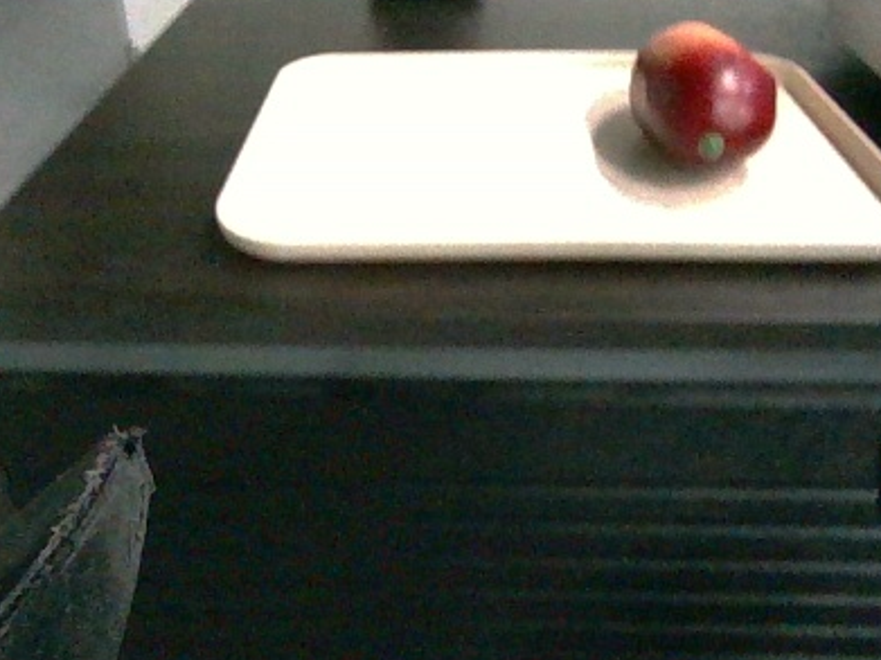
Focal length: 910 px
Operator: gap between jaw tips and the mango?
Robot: 13.5 inches
